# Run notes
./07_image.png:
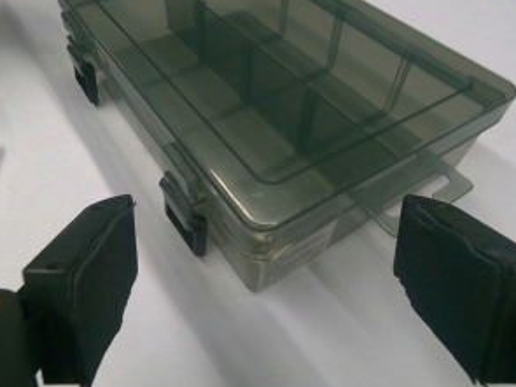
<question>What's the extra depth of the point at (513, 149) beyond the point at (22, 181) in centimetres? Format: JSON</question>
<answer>{"estimate_cm": 3.2}</answer>
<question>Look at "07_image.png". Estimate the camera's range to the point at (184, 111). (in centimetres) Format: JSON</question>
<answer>{"estimate_cm": 13.9}</answer>
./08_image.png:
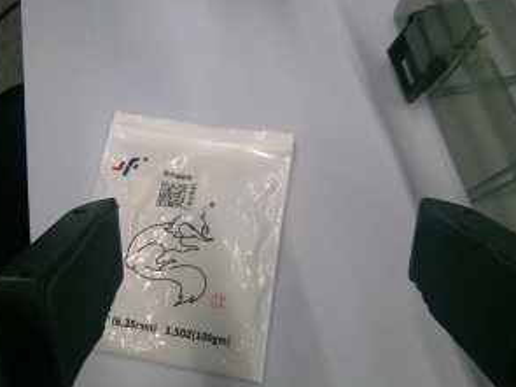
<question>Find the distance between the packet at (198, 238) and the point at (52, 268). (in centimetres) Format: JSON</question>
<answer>{"estimate_cm": 8.7}</answer>
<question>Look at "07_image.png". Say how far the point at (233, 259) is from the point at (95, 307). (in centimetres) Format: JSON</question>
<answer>{"estimate_cm": 8.2}</answer>
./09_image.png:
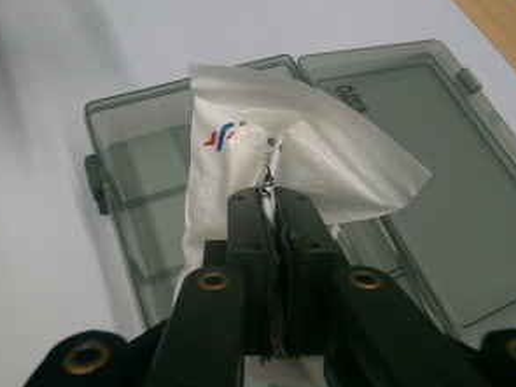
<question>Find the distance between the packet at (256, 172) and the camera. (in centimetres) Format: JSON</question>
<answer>{"estimate_cm": 11.1}</answer>
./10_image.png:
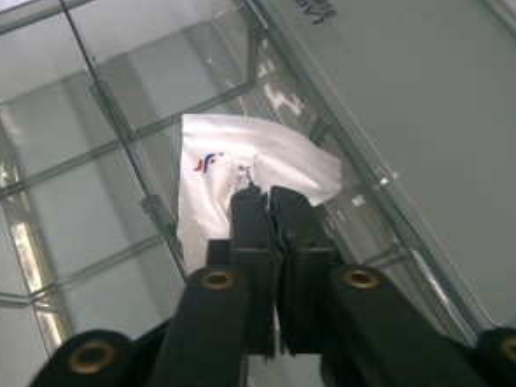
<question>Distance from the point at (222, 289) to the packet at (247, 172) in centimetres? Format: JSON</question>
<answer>{"estimate_cm": 8.0}</answer>
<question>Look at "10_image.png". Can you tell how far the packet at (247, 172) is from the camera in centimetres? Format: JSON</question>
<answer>{"estimate_cm": 14.3}</answer>
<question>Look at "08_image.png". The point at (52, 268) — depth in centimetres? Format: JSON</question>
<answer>{"estimate_cm": 6.1}</answer>
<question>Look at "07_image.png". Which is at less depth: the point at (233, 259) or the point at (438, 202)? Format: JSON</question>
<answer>{"estimate": "point at (438, 202)"}</answer>
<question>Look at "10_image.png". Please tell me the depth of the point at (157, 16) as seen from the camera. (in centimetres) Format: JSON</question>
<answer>{"estimate_cm": 17.5}</answer>
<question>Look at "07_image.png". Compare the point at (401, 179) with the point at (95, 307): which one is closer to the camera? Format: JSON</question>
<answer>{"estimate": "point at (95, 307)"}</answer>
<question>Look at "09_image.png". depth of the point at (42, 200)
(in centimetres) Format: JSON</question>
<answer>{"estimate_cm": 22.1}</answer>
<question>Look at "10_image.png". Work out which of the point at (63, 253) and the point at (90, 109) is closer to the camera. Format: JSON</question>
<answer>{"estimate": "point at (63, 253)"}</answer>
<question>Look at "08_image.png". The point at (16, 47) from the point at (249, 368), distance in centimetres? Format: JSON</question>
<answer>{"estimate_cm": 105.7}</answer>
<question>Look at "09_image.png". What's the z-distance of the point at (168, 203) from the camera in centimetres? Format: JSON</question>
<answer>{"estimate_cm": 23.1}</answer>
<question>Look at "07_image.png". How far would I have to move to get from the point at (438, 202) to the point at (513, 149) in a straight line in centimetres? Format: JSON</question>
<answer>{"estimate_cm": 15.1}</answer>
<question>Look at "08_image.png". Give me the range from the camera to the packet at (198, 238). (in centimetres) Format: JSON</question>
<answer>{"estimate_cm": 14.8}</answer>
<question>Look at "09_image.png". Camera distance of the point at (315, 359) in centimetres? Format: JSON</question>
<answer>{"estimate_cm": 8.0}</answer>
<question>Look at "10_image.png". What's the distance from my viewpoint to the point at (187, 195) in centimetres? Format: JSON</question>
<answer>{"estimate_cm": 15.1}</answer>
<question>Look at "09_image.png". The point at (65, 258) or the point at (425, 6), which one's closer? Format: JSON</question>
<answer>{"estimate": "point at (65, 258)"}</answer>
